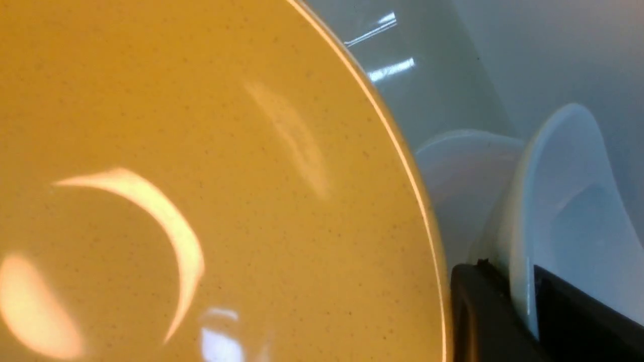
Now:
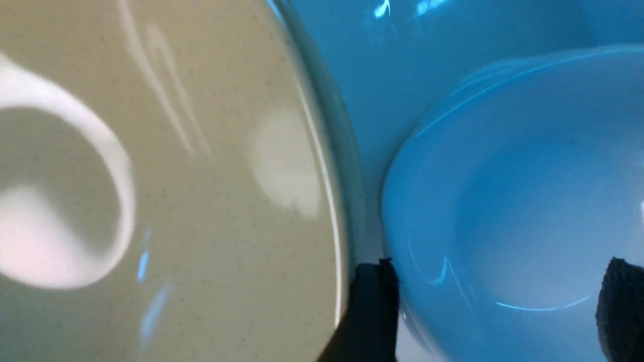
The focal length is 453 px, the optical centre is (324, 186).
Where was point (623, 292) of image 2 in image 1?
on the gripper
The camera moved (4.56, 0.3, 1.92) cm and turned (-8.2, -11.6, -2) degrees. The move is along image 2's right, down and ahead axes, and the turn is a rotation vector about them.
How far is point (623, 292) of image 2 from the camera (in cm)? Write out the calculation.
Match in image 1: it moves with the camera, so can't triangulate
Depth by eye ~ 10.1 cm
